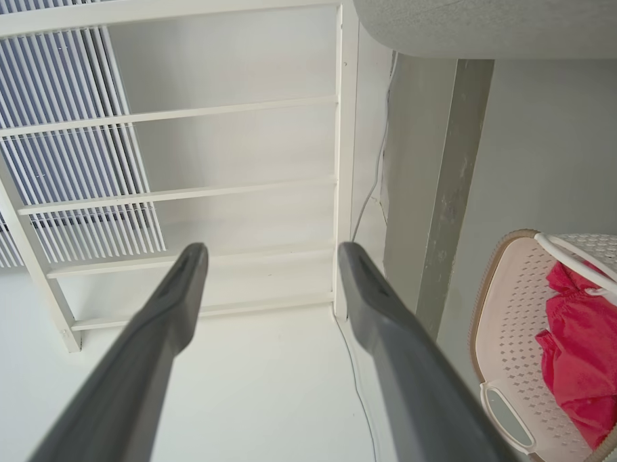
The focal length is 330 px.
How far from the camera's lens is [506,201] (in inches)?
25.29

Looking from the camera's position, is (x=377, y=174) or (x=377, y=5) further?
(x=377, y=174)

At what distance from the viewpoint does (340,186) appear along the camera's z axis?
841 millimetres

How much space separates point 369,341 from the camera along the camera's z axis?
85 millimetres

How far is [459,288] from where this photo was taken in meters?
0.82

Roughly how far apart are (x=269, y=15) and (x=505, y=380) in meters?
0.93

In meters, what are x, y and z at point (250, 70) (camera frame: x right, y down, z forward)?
(-0.156, -0.450, 0.900)

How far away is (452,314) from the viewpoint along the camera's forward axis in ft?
2.85

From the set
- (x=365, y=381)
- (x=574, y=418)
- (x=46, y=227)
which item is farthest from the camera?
(x=365, y=381)

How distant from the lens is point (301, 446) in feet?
3.07

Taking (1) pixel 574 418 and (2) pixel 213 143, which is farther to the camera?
(2) pixel 213 143

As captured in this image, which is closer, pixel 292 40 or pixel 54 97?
pixel 54 97

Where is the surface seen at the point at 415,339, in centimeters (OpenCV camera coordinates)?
(2.3, 2.3, 7.6)

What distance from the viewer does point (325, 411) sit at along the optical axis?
3.175ft

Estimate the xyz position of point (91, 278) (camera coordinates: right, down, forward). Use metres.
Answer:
(-0.682, 0.152, 0.972)

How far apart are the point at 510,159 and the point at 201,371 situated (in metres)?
0.92

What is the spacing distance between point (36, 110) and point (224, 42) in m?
0.50

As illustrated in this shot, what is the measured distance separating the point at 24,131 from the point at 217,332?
2.396 feet

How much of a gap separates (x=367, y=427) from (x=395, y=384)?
105.5cm

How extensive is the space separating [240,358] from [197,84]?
0.81 meters

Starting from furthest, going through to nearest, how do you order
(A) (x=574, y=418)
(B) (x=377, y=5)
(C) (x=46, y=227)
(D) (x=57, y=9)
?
(C) (x=46, y=227) > (D) (x=57, y=9) > (A) (x=574, y=418) > (B) (x=377, y=5)

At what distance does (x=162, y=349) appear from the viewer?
0.232ft

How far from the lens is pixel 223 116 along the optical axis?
0.94 metres
